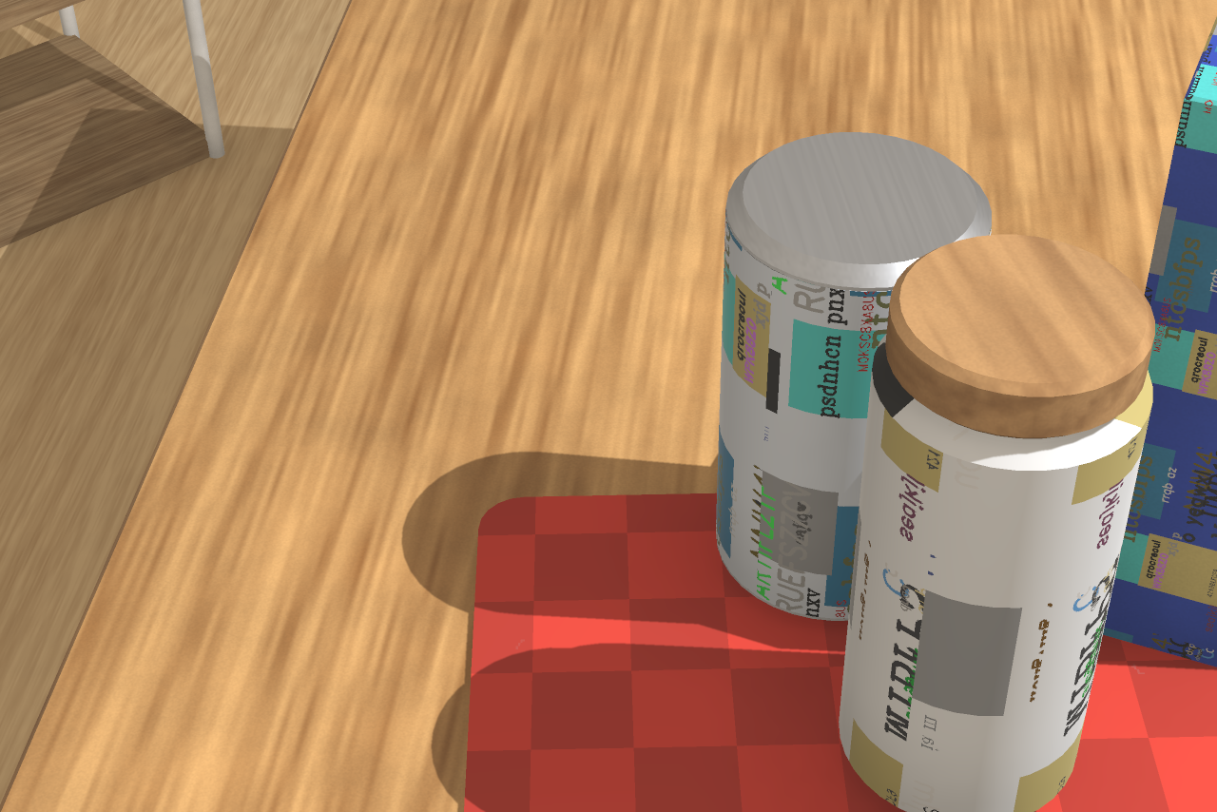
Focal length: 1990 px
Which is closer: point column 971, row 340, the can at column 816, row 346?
point column 971, row 340
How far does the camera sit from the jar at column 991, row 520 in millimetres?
423 millimeters
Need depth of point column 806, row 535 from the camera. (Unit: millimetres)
527 millimeters
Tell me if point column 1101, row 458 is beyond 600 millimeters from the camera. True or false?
false
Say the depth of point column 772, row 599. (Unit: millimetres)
548 millimeters
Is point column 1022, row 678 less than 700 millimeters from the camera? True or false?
true
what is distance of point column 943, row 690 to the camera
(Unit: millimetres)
460 millimeters
